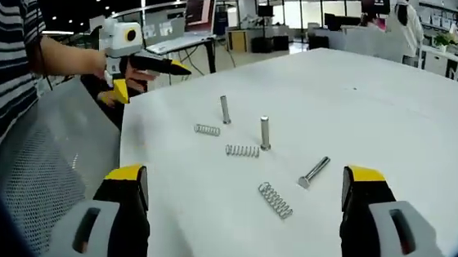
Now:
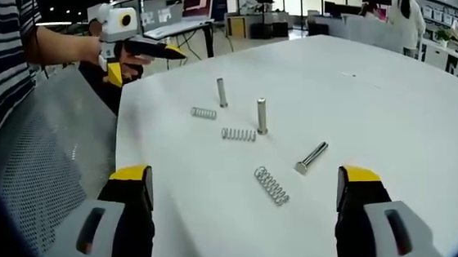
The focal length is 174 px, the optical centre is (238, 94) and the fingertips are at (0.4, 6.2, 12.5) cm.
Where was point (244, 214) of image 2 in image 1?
[249, 228]
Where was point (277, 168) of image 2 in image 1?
[280, 183]
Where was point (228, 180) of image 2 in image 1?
[233, 196]
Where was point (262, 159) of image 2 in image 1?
[266, 175]
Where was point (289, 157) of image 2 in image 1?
[292, 172]
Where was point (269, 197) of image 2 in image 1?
[273, 211]
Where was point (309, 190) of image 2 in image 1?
[312, 204]
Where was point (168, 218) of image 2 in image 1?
[169, 229]
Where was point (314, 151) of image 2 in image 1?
[317, 166]
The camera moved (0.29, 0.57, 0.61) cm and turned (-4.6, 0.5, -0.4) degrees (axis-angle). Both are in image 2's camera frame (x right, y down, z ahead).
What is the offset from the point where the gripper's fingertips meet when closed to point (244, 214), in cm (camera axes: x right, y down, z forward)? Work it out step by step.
Match in image 1: (249, 228)
Lens distortion: too large to triangulate
Estimated depth ≈ 14.5 cm
Right of the camera ≈ 0.6 cm
Down from the camera ≈ 12.2 cm
Offset = (right, down, depth) - fingertips = (0.6, 12.2, 14.5) - (0.4, 6.2, 12.5) = (0.2, 6.0, 2.0) cm
If I closed now, would that point be between the fingertips? no
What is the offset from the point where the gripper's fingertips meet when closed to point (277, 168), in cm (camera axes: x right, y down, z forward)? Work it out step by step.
Match in image 1: (280, 183)
Lens distortion: too large to triangulate
Estimated depth ≈ 19.7 cm
Right of the camera ≈ 4.8 cm
Down from the camera ≈ 9.2 cm
Offset = (right, down, depth) - fingertips = (4.8, 9.2, 19.7) - (0.4, 6.2, 12.5) = (4.4, 3.0, 7.2) cm
If I closed now, would that point be between the fingertips? no
